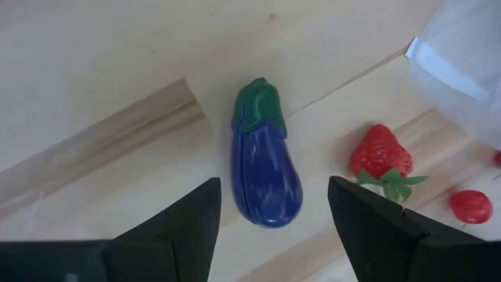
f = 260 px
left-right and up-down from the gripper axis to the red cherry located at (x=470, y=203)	15.2 cm right, 5.2 cm down
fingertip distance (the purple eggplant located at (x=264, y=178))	0.9 cm
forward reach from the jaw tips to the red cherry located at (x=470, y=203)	6.4 cm
